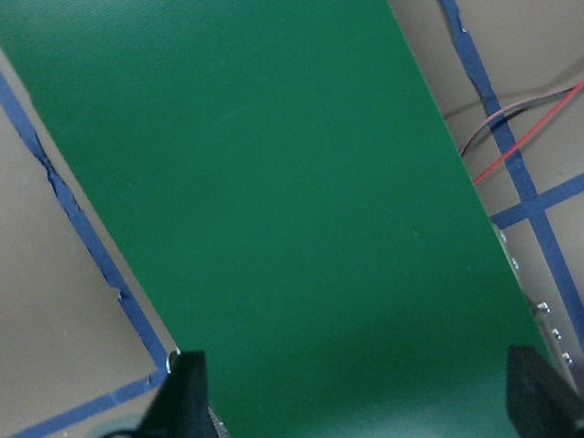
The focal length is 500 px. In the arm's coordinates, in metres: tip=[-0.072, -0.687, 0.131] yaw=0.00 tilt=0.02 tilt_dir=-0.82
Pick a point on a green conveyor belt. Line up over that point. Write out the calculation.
Green conveyor belt: pixel (220, 73)
Where the gripper would land: (341, 293)
Error right in the image ≈ -0.048 m
Error up in the image ≈ 0.096 m
Image right, in the arm's axes = (cos(yaw), sin(yaw)) = (cos(0.00), sin(0.00)) = (1.000, 0.000)
Image up, in the arm's axes = (-sin(yaw), cos(yaw)) = (0.000, 1.000)
Move = error right * image right + error up * image up = -0.048 * (1.000, 0.000) + 0.096 * (0.000, 1.000) = (-0.048, 0.096) m
Target = tip + move = (-0.072, -0.687) + (-0.048, 0.096) = (-0.120, -0.591) m
Length of the move = sqrt((-0.048)^2 + 0.096^2) = 0.107 m
Lined up to begin with (within 0.02 m)? 0.107 >= 0.02, so no
